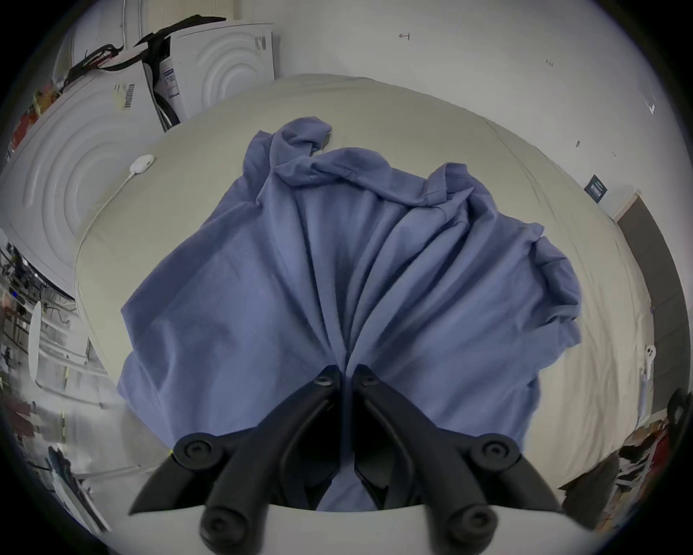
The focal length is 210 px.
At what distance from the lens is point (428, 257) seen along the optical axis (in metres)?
0.150

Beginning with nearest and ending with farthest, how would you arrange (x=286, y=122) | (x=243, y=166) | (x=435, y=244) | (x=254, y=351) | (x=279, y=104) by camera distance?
1. (x=254, y=351)
2. (x=435, y=244)
3. (x=243, y=166)
4. (x=286, y=122)
5. (x=279, y=104)

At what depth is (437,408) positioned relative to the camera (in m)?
0.111

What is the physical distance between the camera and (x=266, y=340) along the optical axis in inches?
4.83

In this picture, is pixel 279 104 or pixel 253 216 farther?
pixel 279 104

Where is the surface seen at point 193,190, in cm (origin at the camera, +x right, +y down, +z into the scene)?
(-18.7, -10.7, 19.0)

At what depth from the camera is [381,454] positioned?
2.37 inches

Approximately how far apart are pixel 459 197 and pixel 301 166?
15.3 centimetres

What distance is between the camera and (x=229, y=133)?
26.1 cm

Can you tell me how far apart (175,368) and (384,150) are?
32.7 cm

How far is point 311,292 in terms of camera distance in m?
0.136

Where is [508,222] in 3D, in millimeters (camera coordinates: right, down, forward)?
(180, -62, 177)

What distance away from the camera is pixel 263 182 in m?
0.182

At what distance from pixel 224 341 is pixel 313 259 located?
88mm

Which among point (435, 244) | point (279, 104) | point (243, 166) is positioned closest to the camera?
point (435, 244)

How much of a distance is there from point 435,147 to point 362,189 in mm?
197

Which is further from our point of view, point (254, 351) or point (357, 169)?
point (357, 169)

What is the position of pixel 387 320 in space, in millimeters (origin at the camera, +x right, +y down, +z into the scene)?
(27, 28, 132)

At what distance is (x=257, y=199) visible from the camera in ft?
0.556

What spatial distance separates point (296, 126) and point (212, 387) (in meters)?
0.292

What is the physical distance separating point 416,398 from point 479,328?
74 mm

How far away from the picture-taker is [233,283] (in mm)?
139

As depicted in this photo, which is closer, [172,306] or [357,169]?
[172,306]
